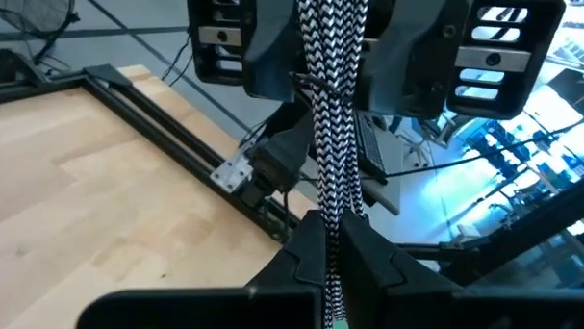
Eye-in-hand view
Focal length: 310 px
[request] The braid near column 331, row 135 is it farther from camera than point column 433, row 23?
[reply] nope
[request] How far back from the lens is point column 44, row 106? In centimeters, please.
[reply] 49.8
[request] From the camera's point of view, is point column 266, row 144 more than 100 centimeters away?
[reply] nope
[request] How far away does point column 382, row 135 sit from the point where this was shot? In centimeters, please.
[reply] 125.5
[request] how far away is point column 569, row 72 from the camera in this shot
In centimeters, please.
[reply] 327.0
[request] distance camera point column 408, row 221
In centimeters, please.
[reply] 290.2
